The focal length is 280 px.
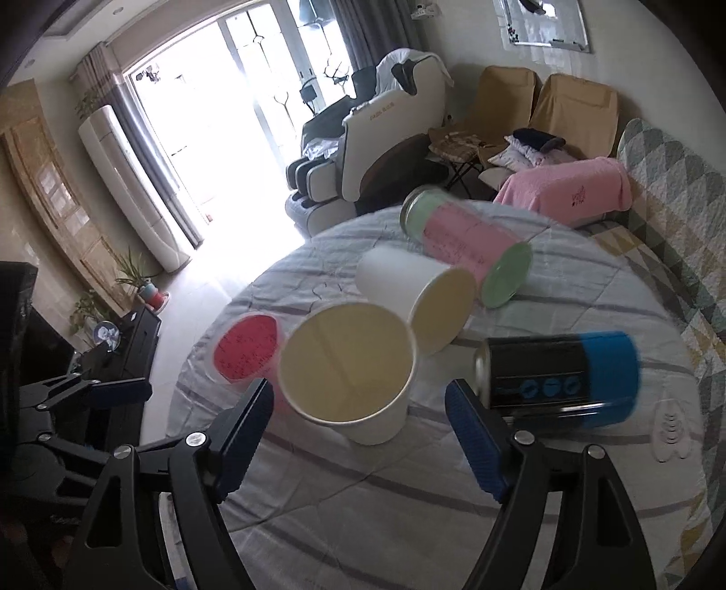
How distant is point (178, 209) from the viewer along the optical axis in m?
1.97

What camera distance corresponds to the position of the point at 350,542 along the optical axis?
5.29 inches

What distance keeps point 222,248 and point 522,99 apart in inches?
93.04

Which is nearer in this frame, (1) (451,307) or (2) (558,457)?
(2) (558,457)

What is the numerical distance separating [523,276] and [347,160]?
1.40m

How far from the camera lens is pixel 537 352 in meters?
0.13

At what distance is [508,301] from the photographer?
0.742ft

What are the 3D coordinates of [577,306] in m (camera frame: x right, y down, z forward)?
(0.200, -0.004, 0.197)

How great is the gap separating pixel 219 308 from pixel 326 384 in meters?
1.54

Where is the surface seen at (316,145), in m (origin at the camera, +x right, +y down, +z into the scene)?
(-0.286, -1.133, 1.659)

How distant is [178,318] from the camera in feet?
5.14

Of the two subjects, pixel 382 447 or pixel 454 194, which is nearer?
pixel 382 447

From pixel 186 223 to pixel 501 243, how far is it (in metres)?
2.62

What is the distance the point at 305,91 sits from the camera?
57.57 inches

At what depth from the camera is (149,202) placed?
1.63m

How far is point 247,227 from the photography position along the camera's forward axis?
6.998ft

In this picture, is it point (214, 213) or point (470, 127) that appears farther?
point (214, 213)

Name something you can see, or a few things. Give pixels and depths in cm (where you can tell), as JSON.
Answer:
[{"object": "pink-and-green canister", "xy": [468, 245], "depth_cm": 21.0}, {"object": "blue-and-black can", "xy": [558, 377], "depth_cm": 11.7}, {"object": "round table", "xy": [605, 495]}, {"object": "white paper cup", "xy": [352, 375], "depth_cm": 19.0}]
